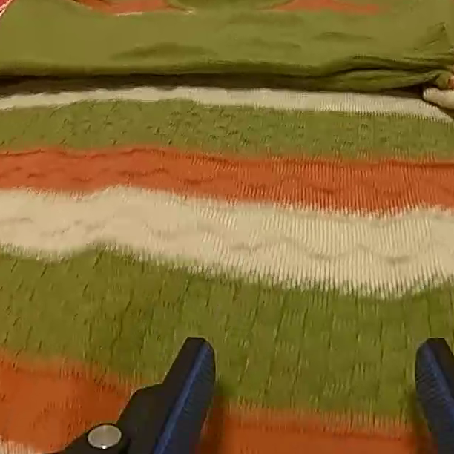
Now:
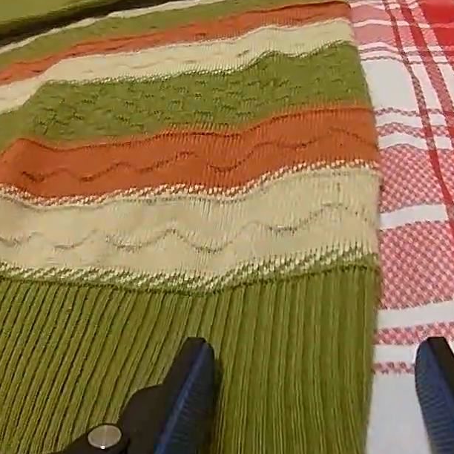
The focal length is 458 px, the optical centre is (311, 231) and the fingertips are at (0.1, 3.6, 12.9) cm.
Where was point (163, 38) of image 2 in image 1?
[271, 184]
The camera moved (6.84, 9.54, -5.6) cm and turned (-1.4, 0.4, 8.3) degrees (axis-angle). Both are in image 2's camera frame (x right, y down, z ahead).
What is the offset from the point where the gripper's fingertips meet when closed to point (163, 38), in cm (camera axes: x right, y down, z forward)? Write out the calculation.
Match in image 1: (271, 184)
Lens distortion: too large to triangulate
Depth by eye: about 25.2 cm
Right of the camera: about -9.1 cm
Down from the camera: about -11.8 cm
Offset = (right, down, depth) - fingertips = (-9.1, -11.8, 25.2) - (0.1, 3.6, 12.9) = (-9.2, -15.4, 12.3) cm
Is that point where the fingertips would close? no
